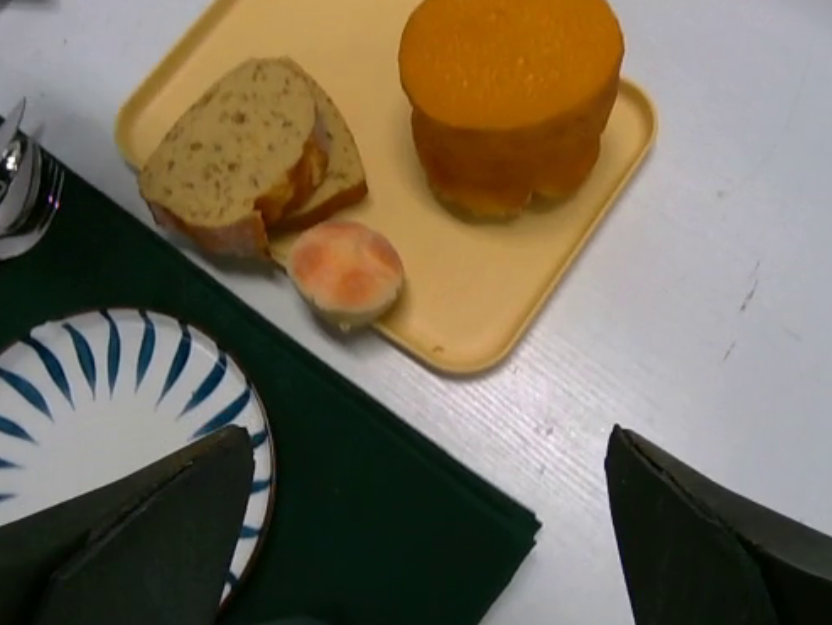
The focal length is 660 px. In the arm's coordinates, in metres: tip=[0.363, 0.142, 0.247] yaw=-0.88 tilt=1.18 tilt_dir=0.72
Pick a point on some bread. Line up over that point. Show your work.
Bread: pixel (237, 149)
Spot straight below the gripper: (465, 512)
Error right in the image ≈ -0.130 m
Error up in the image ≈ 0.200 m
Image right, in the arm's axes = (cos(yaw), sin(yaw)) = (cos(-0.88), sin(-0.88)) = (0.637, -0.771)
Image up, in the arm's axes = (-sin(yaw), cos(yaw)) = (0.771, 0.637)
Move = error right × image right + error up × image up = -0.130 × (0.637, -0.771) + 0.200 × (0.771, 0.637) = (0.071, 0.228) m
Target = tip + move = (0.363, 0.142) + (0.071, 0.228) = (0.434, 0.370) m
Length of the move = √(0.071² + 0.228²) = 0.239 m
Already lined up (within 0.02 m)? 0.239 ≥ 0.02, so no
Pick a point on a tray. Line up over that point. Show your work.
Tray: pixel (481, 301)
Spot straight below the gripper: (465, 512)
Error right in the image ≈ 0.008 m
Error up in the image ≈ 0.123 m
Image right, in the arm's axes = (cos(yaw), sin(yaw)) = (cos(-0.88), sin(-0.88)) = (0.637, -0.771)
Image up, in the arm's axes = (-sin(yaw), cos(yaw)) = (0.771, 0.637)
Move = error right × image right + error up × image up = 0.008 × (0.637, -0.771) + 0.123 × (0.771, 0.637) = (0.100, 0.072) m
Target = tip + move = (0.363, 0.142) + (0.100, 0.072) = (0.463, 0.214) m
Length of the move = √(0.100² + 0.072²) = 0.123 m
Already lined up (within 0.02 m)? 0.123 ≥ 0.02, so no
